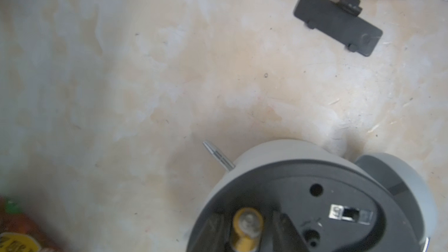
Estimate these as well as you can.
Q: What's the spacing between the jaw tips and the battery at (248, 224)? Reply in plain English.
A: The separation between the fingertips and the battery at (248, 224) measures 1.9 cm.
